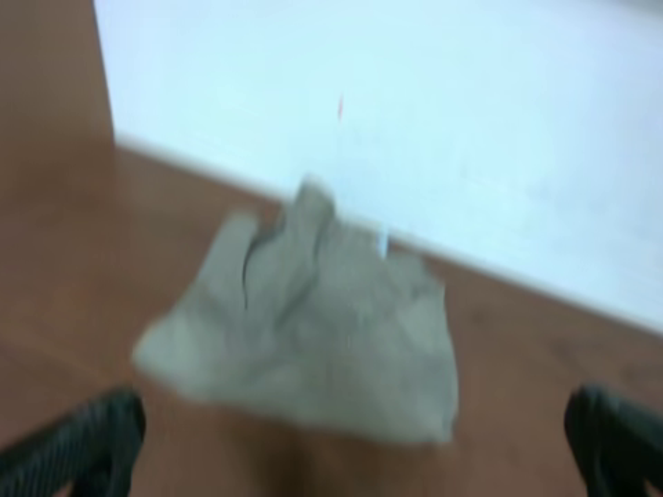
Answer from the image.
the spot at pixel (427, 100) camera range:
53.9 cm
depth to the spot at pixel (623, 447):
7.3 cm
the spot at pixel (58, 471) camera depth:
7.1 cm
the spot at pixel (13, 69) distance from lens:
55.0 cm
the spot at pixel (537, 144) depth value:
52.5 cm
